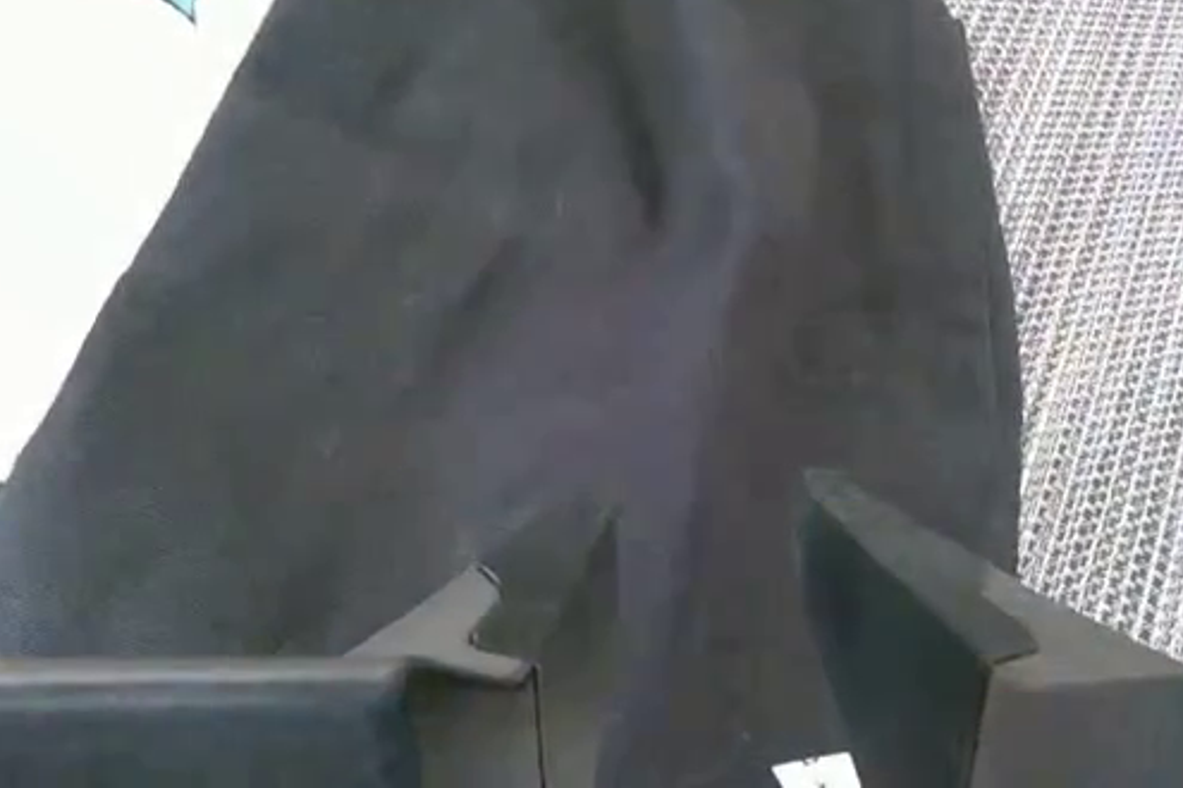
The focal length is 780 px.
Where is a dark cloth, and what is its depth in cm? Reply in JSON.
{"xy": [569, 254], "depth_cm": 17.8}
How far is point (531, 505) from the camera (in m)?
0.160
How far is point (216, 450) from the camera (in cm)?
14.3
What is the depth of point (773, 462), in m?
0.180
